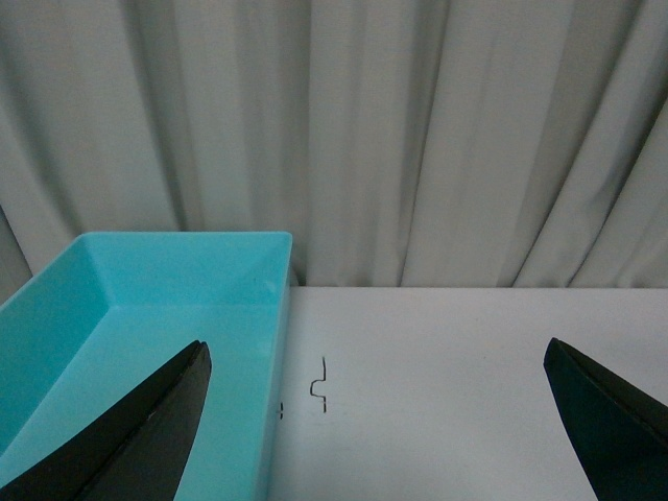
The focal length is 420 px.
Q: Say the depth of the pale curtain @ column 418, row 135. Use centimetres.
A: 44.9cm
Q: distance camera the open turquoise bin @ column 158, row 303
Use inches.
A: 20.0in
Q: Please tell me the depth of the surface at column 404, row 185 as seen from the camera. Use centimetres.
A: 47.4cm
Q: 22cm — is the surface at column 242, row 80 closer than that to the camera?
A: No
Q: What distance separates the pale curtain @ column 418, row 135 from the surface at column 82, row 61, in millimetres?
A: 333mm
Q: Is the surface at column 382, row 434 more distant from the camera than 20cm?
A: Yes
